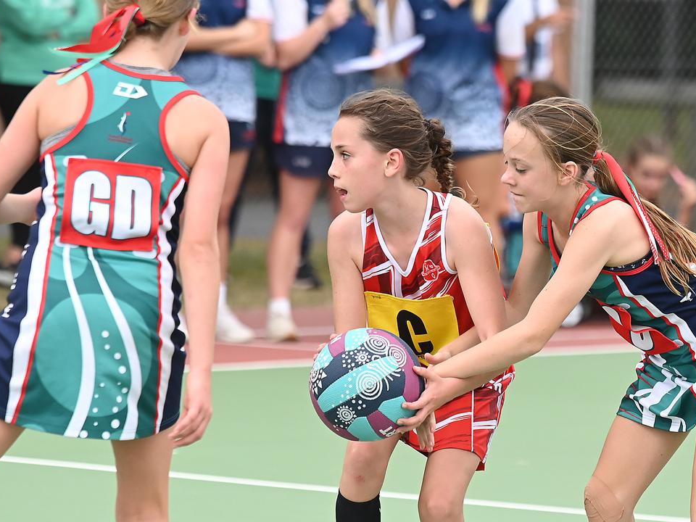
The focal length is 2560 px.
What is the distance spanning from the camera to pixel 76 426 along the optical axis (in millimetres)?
5330

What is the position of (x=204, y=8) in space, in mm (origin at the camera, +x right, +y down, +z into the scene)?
(-758, -1338, 13592)

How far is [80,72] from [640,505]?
3.50 metres

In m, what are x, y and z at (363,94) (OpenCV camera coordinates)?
(0.04, -0.44, 6.80)

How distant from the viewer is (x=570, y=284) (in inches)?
248

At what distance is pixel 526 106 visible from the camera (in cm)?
665

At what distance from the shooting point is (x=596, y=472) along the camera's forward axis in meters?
6.82

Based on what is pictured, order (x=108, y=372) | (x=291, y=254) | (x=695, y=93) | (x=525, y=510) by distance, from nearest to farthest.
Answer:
(x=108, y=372) < (x=525, y=510) < (x=291, y=254) < (x=695, y=93)

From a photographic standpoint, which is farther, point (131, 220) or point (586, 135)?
point (586, 135)

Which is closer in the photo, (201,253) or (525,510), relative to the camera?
(201,253)

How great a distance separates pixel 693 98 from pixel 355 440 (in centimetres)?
1652

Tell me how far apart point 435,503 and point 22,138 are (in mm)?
1600

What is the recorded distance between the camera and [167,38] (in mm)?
5687

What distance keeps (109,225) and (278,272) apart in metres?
8.18

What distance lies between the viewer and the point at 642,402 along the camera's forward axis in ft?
22.3

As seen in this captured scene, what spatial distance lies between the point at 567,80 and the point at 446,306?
14.1 m

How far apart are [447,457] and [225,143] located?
4.59 ft

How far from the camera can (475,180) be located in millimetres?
14342

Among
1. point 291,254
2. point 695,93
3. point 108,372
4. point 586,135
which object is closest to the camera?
point 108,372

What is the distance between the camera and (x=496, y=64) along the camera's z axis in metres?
14.6

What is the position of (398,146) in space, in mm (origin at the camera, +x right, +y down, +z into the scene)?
(132, -300, 6694)

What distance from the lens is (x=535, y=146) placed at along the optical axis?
250 inches
